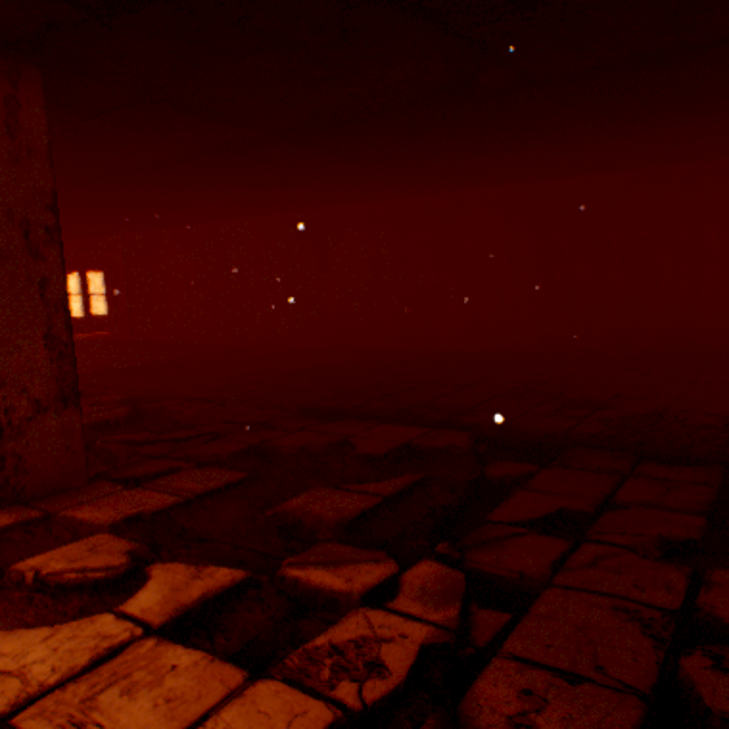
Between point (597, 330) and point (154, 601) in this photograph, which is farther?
point (597, 330)

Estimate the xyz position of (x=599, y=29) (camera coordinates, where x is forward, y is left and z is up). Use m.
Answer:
(3.51, -1.38, 1.95)

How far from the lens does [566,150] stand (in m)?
7.00

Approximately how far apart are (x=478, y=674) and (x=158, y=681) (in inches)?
41.9

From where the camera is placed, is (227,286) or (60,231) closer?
(60,231)

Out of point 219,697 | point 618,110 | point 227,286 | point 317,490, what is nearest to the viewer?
point 219,697

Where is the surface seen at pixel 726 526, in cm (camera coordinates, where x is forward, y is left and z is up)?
(320, -195, -87)

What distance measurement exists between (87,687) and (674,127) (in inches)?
260

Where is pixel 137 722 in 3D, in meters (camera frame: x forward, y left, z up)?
(1.88, 0.68, -1.07)

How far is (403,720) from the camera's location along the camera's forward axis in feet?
6.24

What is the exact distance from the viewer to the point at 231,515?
3731 mm

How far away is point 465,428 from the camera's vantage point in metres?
5.28

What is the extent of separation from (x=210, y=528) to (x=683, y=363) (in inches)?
265

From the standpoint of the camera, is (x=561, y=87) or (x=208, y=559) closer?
(x=208, y=559)

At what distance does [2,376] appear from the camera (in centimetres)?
388

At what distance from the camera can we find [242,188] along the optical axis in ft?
29.5

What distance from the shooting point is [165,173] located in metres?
7.60

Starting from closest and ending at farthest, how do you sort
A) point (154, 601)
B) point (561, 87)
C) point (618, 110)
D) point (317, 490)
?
1. point (154, 601)
2. point (317, 490)
3. point (561, 87)
4. point (618, 110)

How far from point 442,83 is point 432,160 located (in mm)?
2741

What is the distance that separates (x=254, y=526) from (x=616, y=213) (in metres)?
7.44

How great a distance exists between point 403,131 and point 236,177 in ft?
9.75

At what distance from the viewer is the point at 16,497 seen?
397cm

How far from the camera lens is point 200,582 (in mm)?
2766
